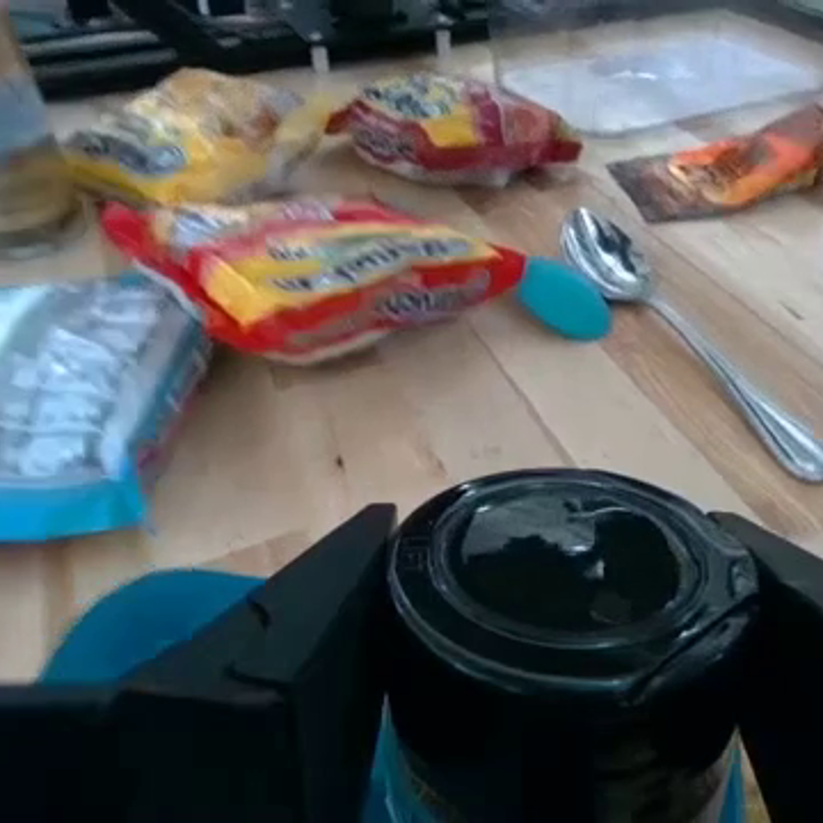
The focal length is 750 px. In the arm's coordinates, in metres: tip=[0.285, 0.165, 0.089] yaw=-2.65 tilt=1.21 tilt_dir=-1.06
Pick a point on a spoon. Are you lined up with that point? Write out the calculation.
Spoon: at (691, 344)
Spot straight below the gripper: (557, 541)
Offset right in the picture: about 0.074 m
Offset up in the picture: about 0.193 m
Picture right, in the arm's axes = (cos(yaw), sin(yaw)) = (cos(-2.65), sin(-2.65)) = (-0.882, -0.472)
Picture up, in the arm's axes = (-sin(yaw), cos(yaw)) = (0.472, -0.882)
Move = offset right * picture right + offset up * picture up = 0.074 * (-0.882, -0.472) + 0.193 * (0.472, -0.882) = (0.026, -0.205) m
Goal = tip + move = (0.285, 0.165) + (0.026, -0.205) = (0.311, -0.040) m
Distance to move = sqrt(0.026^2 + (-0.205)^2) = 0.207 m
Lined up (within 0.02 m)? 0.207 >= 0.02, so no
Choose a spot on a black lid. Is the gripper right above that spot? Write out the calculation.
Black lid: at (568, 570)
Spot straight below the gripper: (557, 541)
Offset right in the picture: about 0.000 m
Offset up in the picture: about -0.016 m
Picture right, in the arm's axes = (cos(yaw), sin(yaw)) = (cos(-2.65), sin(-2.65)) = (-0.882, -0.472)
Picture up, in the arm's axes = (-sin(yaw), cos(yaw)) = (0.472, -0.882)
Move = offset right * picture right + offset up * picture up = 0.000 * (-0.882, -0.472) + (-0.016) * (0.472, -0.882) = (-0.008, 0.014) m
Goal = tip + move = (0.285, 0.165) + (-0.008, 0.014) = (0.277, 0.179) m
Distance to move = sqrt((-0.008)^2 + 0.014^2) = 0.016 m
Lined up (within 0.02 m)? 0.016 < 0.02, so yes
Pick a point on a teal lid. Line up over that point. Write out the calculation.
Teal lid: at (568, 298)
Spot straight below the gripper: (557, 541)
Offset right in the picture: about 0.022 m
Offset up in the picture: about 0.215 m
Picture right, in the arm's axes = (cos(yaw), sin(yaw)) = (cos(-2.65), sin(-2.65)) = (-0.882, -0.472)
Picture up, in the arm's axes = (-sin(yaw), cos(yaw)) = (0.472, -0.882)
Move = offset right * picture right + offset up * picture up = 0.022 * (-0.882, -0.472) + 0.215 * (0.472, -0.882) = (0.082, -0.200) m
Goal = tip + move = (0.285, 0.165) + (0.082, -0.200) = (0.367, -0.035) m
Distance to move = sqrt(0.082^2 + (-0.200)^2) = 0.216 m
Lined up before moving (within 0.02 m)? 0.216 >= 0.02, so no
